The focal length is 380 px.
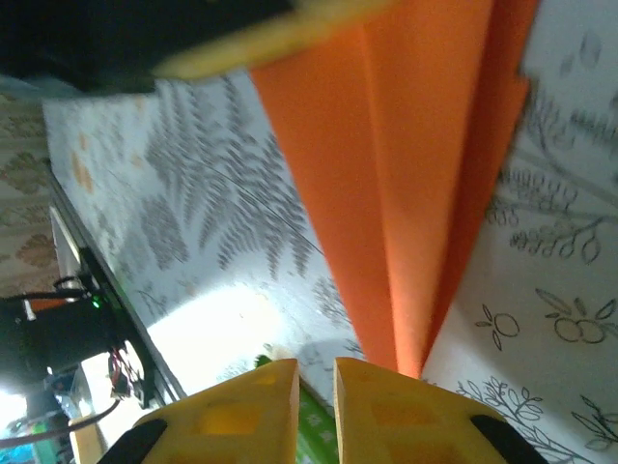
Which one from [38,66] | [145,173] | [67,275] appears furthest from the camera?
[67,275]

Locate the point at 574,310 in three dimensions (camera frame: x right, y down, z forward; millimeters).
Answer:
(55, 16, 78)

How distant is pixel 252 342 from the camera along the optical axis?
0.607 feet

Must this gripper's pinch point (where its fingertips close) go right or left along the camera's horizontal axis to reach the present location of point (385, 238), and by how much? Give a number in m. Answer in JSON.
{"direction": "right", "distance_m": 0.020}

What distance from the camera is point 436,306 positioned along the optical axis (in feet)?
0.33

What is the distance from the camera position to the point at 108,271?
38.4cm

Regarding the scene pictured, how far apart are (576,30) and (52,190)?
0.65 m

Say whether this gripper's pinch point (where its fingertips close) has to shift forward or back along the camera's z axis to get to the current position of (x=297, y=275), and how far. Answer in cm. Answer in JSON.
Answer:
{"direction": "forward", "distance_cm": 5.3}

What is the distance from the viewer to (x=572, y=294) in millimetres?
78

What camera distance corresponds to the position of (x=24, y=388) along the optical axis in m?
0.32

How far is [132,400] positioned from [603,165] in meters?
0.47

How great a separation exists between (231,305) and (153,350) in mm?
171

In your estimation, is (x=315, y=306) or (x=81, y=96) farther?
(x=315, y=306)

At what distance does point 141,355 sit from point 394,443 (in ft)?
1.07

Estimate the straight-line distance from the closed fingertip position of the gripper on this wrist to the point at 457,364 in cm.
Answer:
3.9

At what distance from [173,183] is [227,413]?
0.17m

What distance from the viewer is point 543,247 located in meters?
0.08

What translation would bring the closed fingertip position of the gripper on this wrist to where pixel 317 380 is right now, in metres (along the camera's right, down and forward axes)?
(0.001, 0.024, 0.058)

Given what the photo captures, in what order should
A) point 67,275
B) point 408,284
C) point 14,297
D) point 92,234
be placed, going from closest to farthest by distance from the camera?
point 408,284
point 14,297
point 92,234
point 67,275

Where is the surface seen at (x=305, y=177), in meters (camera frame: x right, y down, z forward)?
(-0.002, -0.019, 0.131)

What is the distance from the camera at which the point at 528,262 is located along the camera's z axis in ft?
0.27

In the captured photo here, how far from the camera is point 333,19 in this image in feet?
0.27

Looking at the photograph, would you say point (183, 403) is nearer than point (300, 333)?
Yes

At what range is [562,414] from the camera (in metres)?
0.08

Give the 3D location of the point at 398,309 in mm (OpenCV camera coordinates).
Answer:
(26, 23, 112)

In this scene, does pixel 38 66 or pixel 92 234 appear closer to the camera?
pixel 38 66
